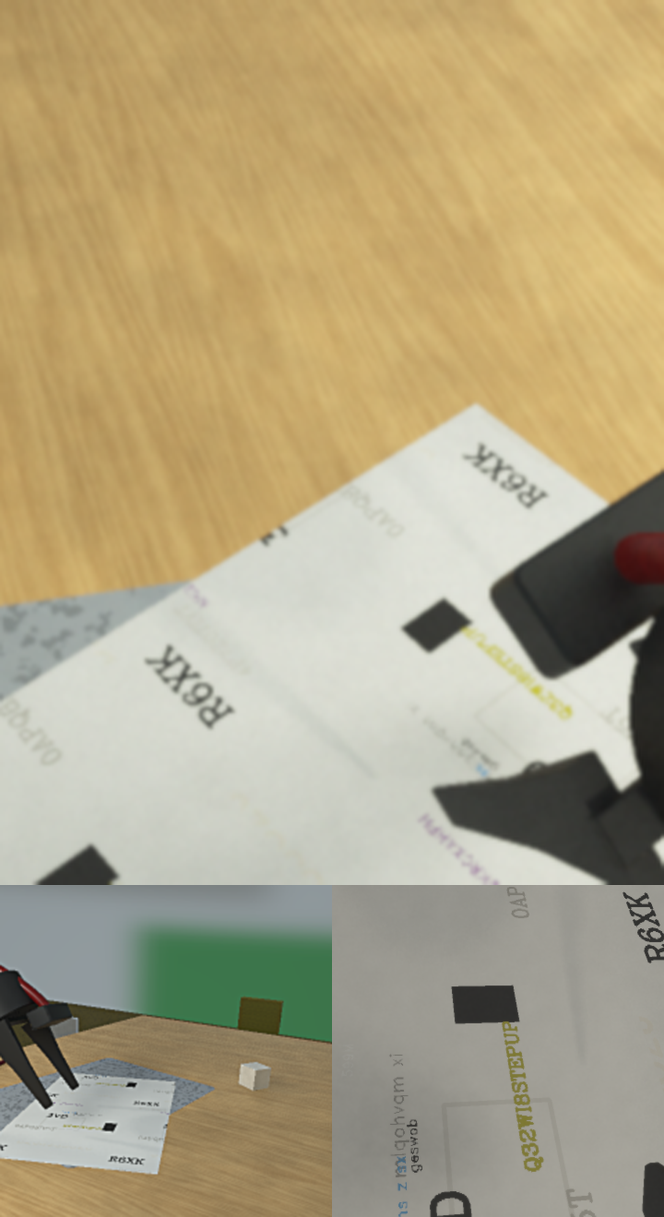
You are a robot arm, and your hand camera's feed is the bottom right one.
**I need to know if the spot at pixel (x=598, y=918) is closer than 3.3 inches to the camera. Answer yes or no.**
no

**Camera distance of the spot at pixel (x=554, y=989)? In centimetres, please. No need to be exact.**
I'd estimate 16 centimetres.

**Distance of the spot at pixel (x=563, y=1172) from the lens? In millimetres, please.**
It's roughly 132 millimetres from the lens.

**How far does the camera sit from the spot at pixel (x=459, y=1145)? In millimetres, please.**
Roughly 130 millimetres.

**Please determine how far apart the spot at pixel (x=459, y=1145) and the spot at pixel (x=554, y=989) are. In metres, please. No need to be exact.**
Around 0.07 metres.

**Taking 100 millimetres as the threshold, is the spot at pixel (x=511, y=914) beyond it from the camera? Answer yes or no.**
yes

